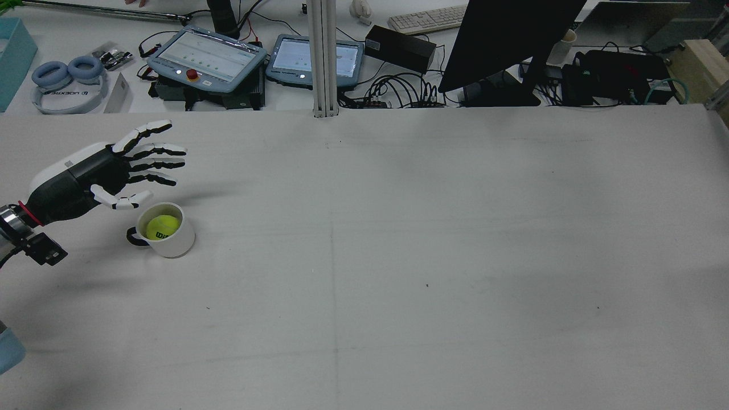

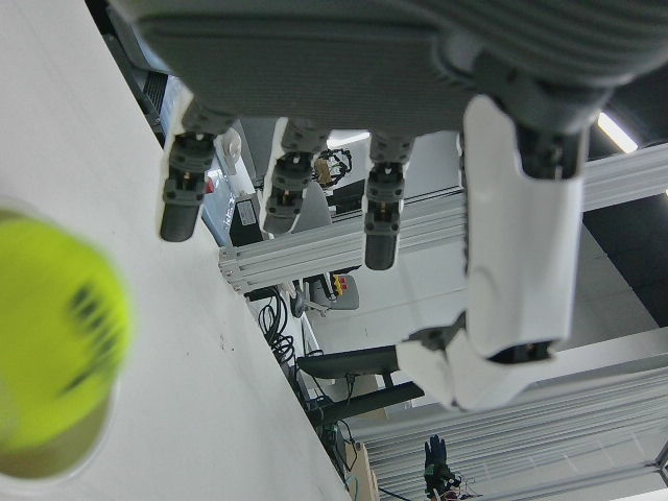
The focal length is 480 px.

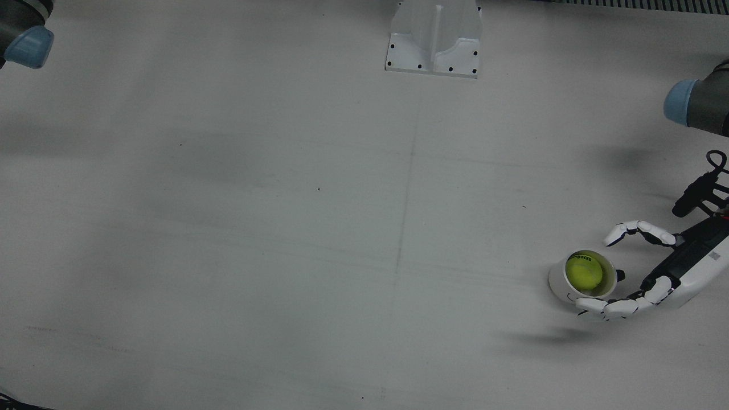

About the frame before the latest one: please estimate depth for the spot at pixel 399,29 7.4cm.
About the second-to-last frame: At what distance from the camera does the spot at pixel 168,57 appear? 8.0cm.
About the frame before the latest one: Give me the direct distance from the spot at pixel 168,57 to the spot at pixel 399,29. 3.8cm.
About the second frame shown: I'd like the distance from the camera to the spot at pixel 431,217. 71.8cm.
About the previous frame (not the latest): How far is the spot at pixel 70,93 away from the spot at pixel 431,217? 49.0cm.
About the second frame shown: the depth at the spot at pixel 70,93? 40.0cm.
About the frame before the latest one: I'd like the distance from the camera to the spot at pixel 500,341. 8.4cm.
